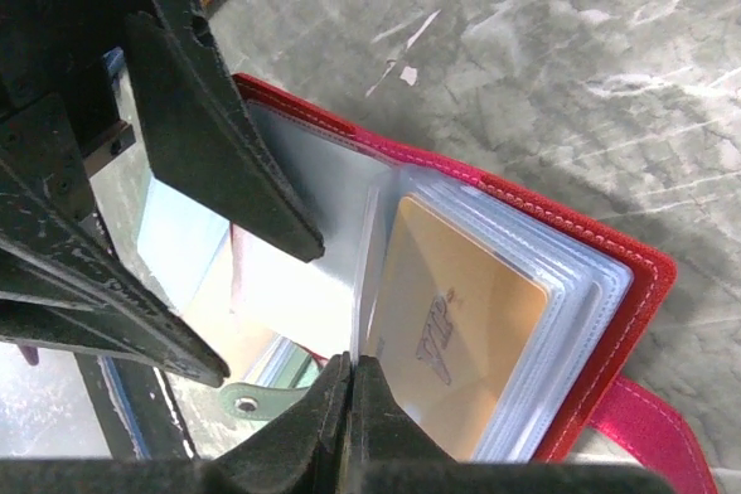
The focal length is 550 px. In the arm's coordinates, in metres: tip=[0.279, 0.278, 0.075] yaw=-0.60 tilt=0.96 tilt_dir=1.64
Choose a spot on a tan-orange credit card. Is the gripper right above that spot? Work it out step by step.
Tan-orange credit card: at (460, 308)
Spot straight below the gripper: (429, 345)
Offset right in the image ≈ 0.010 m
Offset up in the image ≈ 0.013 m
Image right, in the arm's axes = (cos(yaw), sin(yaw)) = (cos(-0.60), sin(-0.60)) = (0.825, -0.565)
Image up, in the arm's axes = (-sin(yaw), cos(yaw)) = (0.565, 0.825)
Move = offset right × image right + offset up × image up = 0.010 × (0.825, -0.565) + 0.013 × (0.565, 0.825) = (0.016, 0.005) m
New position = tip + move = (0.279, 0.278) + (0.016, 0.005) = (0.295, 0.283) m
Length of the move = √(0.016² + 0.005²) = 0.017 m
Lined up (within 0.02 m)? 0.017 < 0.02, so yes
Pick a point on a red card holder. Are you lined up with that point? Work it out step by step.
Red card holder: at (634, 406)
Spot straight below the gripper: (429, 345)
Offset right in the image ≈ 0.056 m
Offset up in the image ≈ -0.014 m
Image right, in the arm's axes = (cos(yaw), sin(yaw)) = (cos(-0.60), sin(-0.60)) = (0.825, -0.565)
Image up, in the arm's axes = (-sin(yaw), cos(yaw)) = (0.565, 0.825)
Move = offset right × image right + offset up × image up = 0.056 × (0.825, -0.565) + (-0.014) × (0.565, 0.825) = (0.038, -0.043) m
New position = tip + move = (0.279, 0.278) + (0.038, -0.043) = (0.317, 0.235) m
Length of the move = √(0.038² + (-0.043)²) = 0.057 m
Lined up (within 0.02 m)? 0.057 ≥ 0.02, so no
